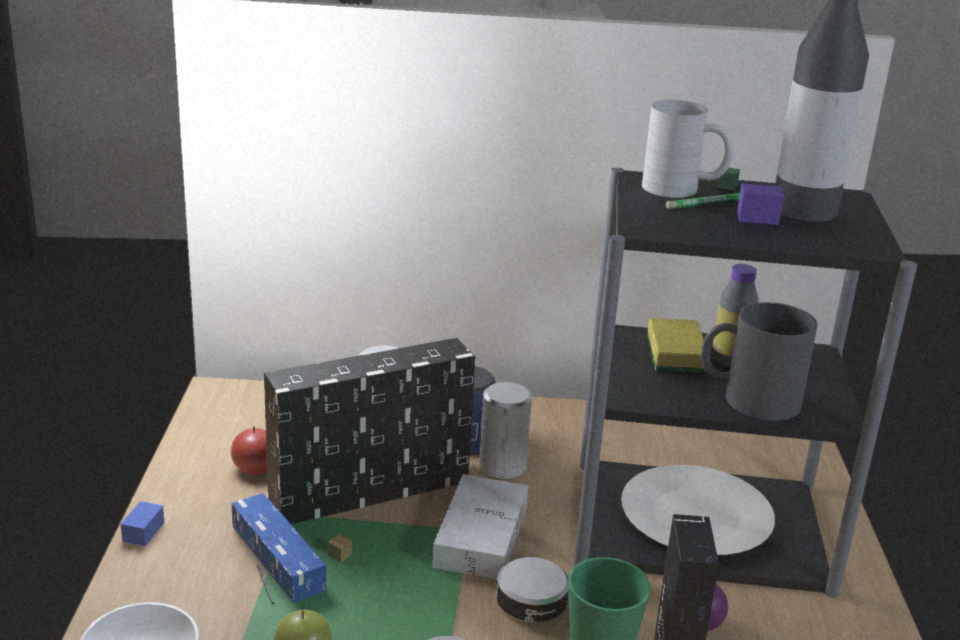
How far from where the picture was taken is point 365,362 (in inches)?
59.47

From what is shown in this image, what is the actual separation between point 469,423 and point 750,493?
15.32 inches

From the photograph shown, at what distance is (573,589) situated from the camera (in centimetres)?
126.4

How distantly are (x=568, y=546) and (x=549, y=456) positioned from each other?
0.681ft

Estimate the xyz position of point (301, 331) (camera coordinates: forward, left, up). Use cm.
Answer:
(187.5, 28.2, -1.8)

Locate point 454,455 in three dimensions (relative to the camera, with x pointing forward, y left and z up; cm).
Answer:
(159.8, 3.4, -18.2)

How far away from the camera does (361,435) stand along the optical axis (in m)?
1.514

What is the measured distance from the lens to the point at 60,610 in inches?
106.49

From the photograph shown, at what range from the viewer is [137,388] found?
3.600m

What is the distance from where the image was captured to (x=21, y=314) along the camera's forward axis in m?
3.993

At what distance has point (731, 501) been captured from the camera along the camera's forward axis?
159.0cm

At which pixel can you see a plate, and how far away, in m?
(699,496), 1.599 m

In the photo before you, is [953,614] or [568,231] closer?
[568,231]

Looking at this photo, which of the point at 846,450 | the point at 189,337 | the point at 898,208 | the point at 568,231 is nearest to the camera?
the point at 568,231

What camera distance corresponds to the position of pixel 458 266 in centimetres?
181.7

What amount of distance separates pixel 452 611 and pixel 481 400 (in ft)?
1.143

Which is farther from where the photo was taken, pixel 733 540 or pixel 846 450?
pixel 846 450

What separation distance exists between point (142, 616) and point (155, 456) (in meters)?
0.356
